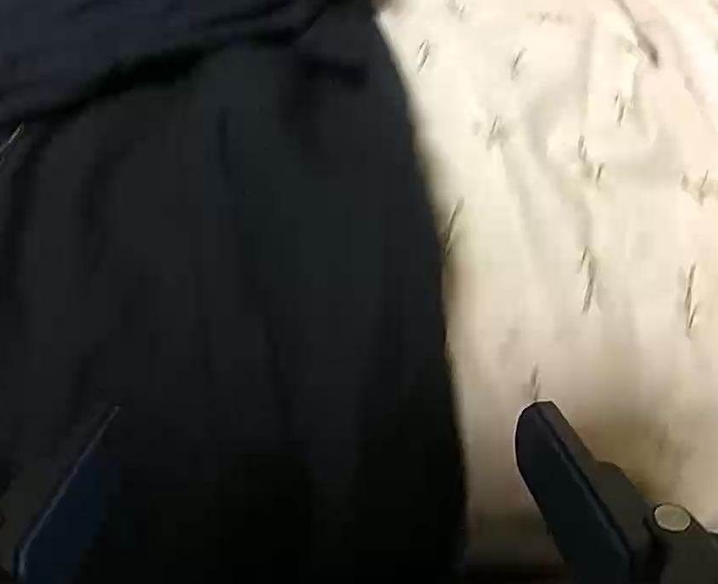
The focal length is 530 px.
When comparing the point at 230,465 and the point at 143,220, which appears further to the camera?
the point at 143,220

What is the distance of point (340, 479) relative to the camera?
0.509 ft

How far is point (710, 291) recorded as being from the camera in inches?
6.69

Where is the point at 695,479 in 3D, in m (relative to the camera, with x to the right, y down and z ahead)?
(0.117, 0.066, 0.149)

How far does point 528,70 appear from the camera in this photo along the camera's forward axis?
23.0 centimetres

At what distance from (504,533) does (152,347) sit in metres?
0.141

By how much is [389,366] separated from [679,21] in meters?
0.266

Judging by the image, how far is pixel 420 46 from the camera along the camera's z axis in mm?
250

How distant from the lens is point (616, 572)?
68 mm

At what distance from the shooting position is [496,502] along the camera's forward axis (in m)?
0.164

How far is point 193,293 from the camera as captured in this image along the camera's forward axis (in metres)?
0.181

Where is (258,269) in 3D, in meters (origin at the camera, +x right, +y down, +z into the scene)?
(-0.034, -0.007, 0.175)

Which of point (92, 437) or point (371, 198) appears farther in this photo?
point (371, 198)

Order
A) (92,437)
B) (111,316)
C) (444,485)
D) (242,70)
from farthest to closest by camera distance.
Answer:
(242,70) → (111,316) → (444,485) → (92,437)

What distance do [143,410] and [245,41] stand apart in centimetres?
17.8

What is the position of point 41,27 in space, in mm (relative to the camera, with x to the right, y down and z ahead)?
(-235, -197, 308)

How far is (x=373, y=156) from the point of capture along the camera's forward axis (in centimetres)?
17.8

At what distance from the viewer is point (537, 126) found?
0.211 meters

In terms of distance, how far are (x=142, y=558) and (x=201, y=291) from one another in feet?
0.341

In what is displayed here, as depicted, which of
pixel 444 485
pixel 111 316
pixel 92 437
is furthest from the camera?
pixel 111 316

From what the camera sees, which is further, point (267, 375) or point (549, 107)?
point (549, 107)

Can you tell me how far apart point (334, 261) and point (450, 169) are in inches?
2.90
